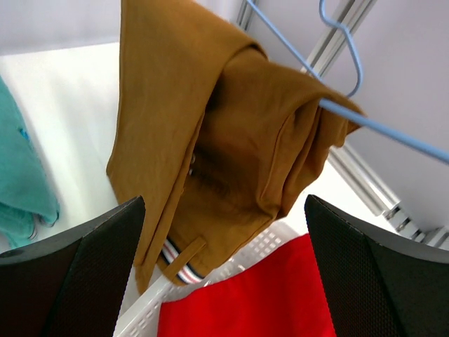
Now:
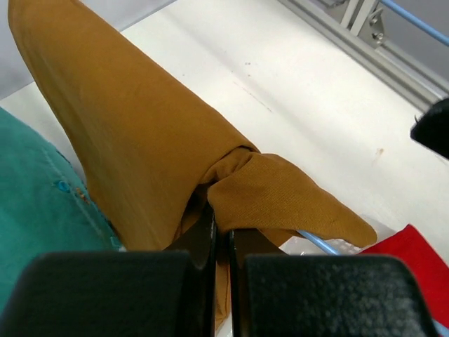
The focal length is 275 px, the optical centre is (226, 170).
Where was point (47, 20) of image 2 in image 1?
out of view
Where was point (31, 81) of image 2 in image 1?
[1, 55]
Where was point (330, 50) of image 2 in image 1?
hidden
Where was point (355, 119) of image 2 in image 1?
hidden
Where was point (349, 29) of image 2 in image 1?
hidden
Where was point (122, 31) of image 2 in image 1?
[107, 44]
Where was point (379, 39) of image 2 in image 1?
hidden
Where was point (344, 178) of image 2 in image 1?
hidden
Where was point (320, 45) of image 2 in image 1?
hidden
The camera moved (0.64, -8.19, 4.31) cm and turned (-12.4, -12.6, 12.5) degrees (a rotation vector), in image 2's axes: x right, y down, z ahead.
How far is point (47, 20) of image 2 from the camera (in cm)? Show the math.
Match in image 1: out of view, so can't triangulate
Depth by eye ≈ 18.4 cm
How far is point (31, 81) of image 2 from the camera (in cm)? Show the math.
Match in image 1: (1, 55)
Lens distortion: small
Without the rotation = (1, 55) rotated by (12.4, 12.6, -12.5) degrees = (49, 47)
Disparity in y = 47 - 81 = -34 px
Pixels from centre = 47 - 170 = -123 px
Depth = (focal length * move down - pixels from centre * move ahead) / disparity = (275 * (-8.19) - (-123) * 4.31) / (-34) = (-2252.25 - (-530.13)) / (-34) = -1722.12 / (-34) = 50.7 cm
